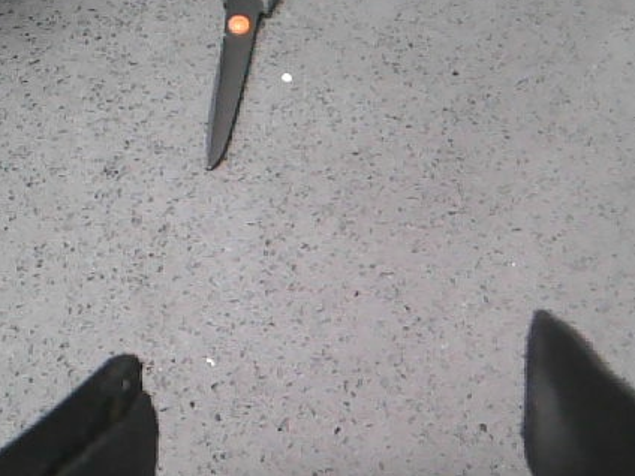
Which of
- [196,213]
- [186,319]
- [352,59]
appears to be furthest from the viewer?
[352,59]

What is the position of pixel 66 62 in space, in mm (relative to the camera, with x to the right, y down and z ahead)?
(-112, -79, 330)

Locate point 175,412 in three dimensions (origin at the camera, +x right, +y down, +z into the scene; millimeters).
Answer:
(-49, 60, 260)

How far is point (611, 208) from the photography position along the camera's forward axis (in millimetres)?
321

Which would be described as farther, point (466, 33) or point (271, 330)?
point (466, 33)

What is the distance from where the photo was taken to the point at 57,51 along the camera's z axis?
0.332 m

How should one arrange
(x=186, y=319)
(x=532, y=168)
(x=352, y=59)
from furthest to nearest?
(x=352, y=59), (x=532, y=168), (x=186, y=319)

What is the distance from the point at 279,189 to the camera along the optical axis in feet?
1.012

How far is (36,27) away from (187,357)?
175 millimetres

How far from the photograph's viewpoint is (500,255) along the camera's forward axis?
30.4 centimetres

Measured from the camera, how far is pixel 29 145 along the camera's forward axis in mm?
306

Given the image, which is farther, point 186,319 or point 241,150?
point 241,150

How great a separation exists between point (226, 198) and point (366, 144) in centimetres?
6.8

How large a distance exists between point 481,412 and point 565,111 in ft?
0.512

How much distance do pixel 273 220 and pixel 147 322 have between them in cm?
6.4

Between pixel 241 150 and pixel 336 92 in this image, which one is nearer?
pixel 241 150

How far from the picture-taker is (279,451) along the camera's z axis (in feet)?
0.843

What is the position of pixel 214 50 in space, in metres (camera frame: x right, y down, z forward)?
(-0.048, -0.088, 0.344)

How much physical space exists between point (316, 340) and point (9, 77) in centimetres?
17.8

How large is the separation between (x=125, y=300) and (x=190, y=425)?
0.176 feet

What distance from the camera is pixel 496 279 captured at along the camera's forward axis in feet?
0.977

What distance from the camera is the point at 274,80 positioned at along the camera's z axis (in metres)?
0.338

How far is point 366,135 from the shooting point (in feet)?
1.074
